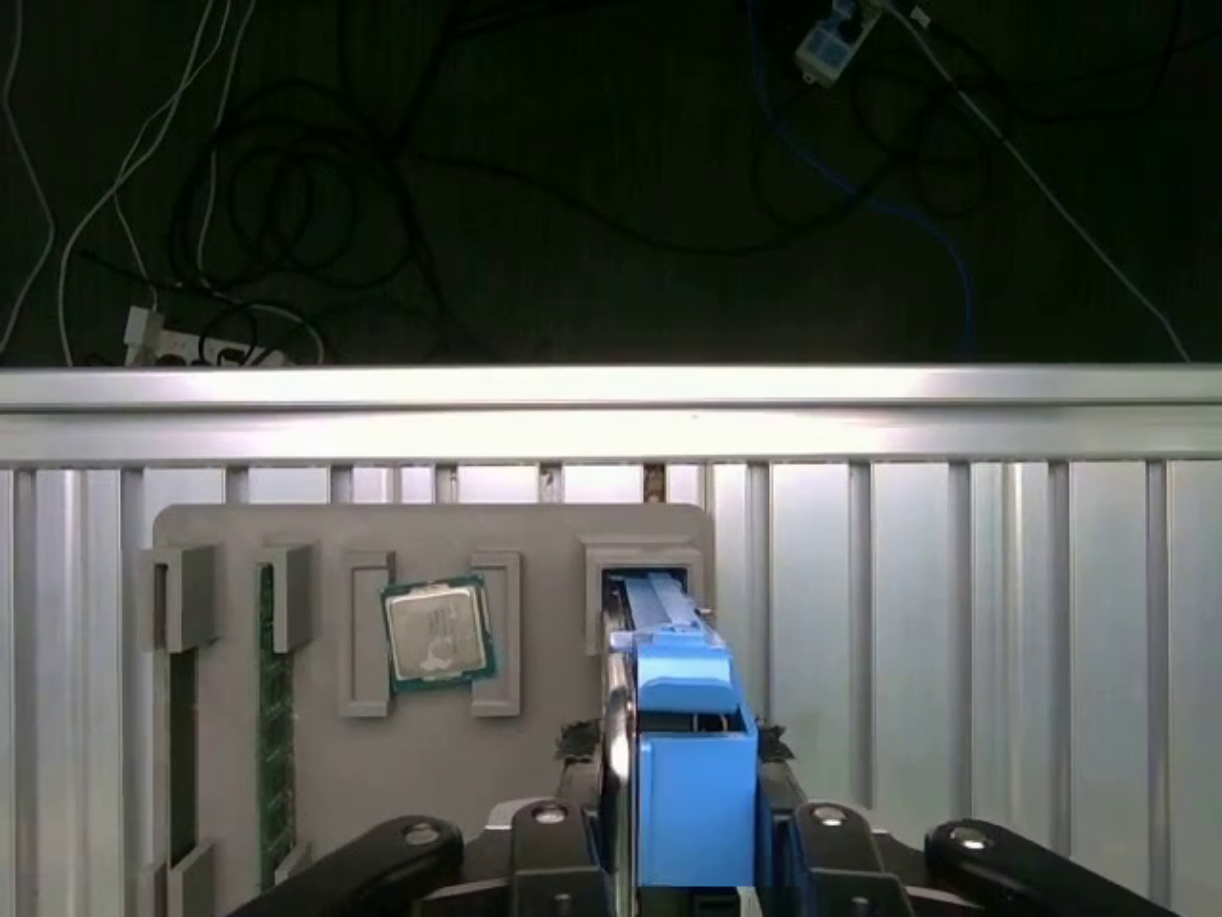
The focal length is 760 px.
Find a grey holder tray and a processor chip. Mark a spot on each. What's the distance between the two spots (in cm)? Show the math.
Grey holder tray: at (552, 658), depth: about 28.0 cm
Processor chip: at (440, 631), depth: about 26.7 cm
Gap in the image plane: about 4.1 cm
Depth gap = 28.0 - 26.7 = 1.3 cm
Distance = sqrt(gap in the image plane^2 + depth gap^2) = sqrt(4.1^2 + 1.3^2) = 4.3 cm
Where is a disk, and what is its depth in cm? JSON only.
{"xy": [688, 763], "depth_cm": 13.1}
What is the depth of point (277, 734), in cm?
26.4
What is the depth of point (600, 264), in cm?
108.9
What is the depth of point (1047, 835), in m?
0.29
